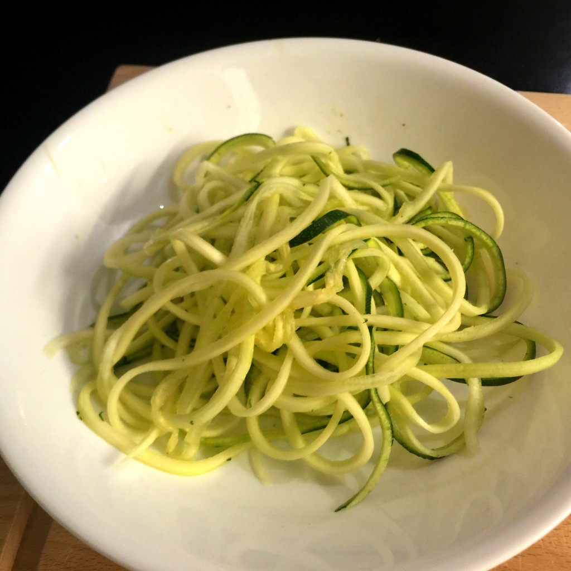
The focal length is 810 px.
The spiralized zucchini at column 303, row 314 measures 15.5 cm across.
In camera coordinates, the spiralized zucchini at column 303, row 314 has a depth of 24.8 cm.
